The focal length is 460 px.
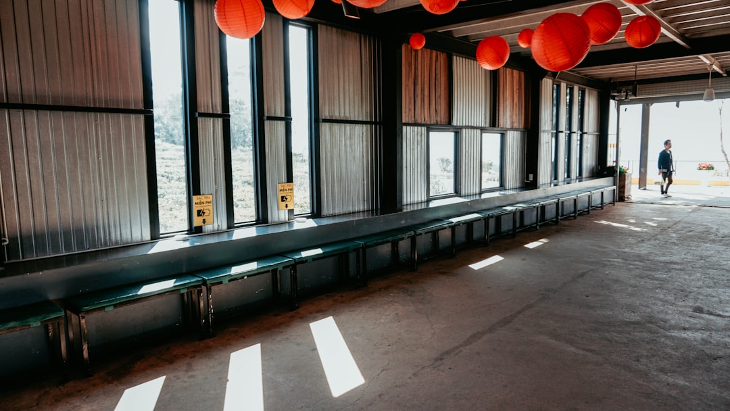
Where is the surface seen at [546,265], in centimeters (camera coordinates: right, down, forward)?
(282, 93, 707)

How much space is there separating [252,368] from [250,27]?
2.73 metres

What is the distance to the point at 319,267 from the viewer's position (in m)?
5.95

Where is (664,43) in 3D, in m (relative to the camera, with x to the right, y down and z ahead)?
(6.11, -3.31, 9.30)

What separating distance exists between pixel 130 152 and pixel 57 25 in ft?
4.15

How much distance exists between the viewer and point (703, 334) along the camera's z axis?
438 cm

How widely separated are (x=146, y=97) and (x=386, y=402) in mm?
3781

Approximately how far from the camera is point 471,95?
9.13 meters

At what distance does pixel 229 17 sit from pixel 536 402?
355 cm

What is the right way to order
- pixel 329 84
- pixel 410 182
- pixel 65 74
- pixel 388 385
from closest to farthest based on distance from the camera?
pixel 388 385
pixel 65 74
pixel 329 84
pixel 410 182

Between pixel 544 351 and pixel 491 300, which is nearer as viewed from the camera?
pixel 544 351

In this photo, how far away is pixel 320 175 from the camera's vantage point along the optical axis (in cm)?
645

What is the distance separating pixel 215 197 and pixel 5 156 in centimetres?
199

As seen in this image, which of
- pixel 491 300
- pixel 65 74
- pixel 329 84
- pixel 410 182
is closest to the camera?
pixel 65 74

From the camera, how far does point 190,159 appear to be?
5.08m

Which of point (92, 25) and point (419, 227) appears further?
point (419, 227)

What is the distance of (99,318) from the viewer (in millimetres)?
4090

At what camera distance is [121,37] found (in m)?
4.51

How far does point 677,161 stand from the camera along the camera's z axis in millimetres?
20141

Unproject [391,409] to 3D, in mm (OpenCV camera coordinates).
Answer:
(183, 1434, 3201)

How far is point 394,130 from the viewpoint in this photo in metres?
7.21

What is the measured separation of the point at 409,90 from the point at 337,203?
244 cm

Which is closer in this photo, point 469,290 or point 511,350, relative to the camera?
point 511,350
